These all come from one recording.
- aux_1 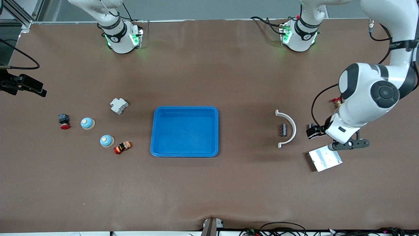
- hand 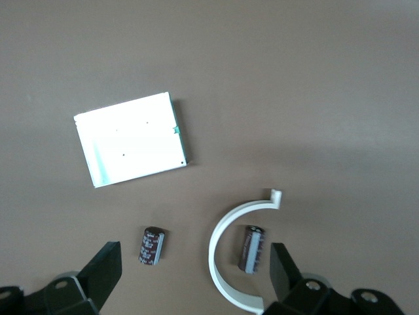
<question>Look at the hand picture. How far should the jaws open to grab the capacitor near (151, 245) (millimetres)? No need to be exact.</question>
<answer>30 millimetres.</answer>
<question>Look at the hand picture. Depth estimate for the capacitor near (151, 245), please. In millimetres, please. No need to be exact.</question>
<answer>358 millimetres.</answer>
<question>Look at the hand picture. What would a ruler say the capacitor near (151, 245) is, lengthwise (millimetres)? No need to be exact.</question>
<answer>53 millimetres.</answer>
